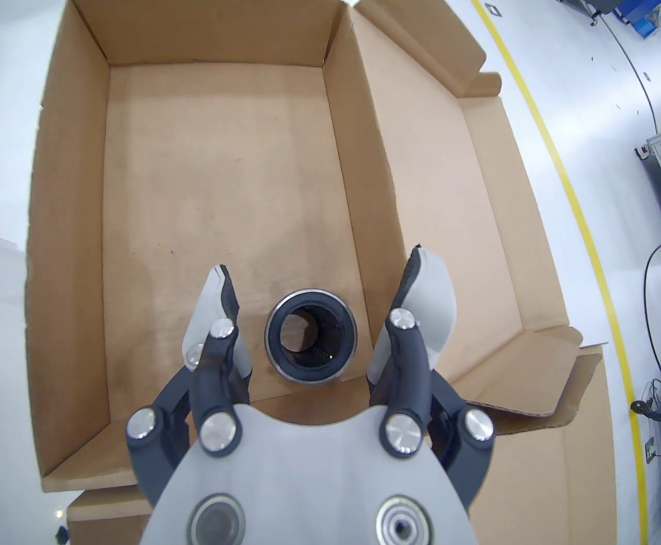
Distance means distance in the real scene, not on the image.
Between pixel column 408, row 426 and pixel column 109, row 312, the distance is 8.5 in.
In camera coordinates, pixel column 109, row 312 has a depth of 6.9 in.
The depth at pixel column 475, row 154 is 12.0 in.
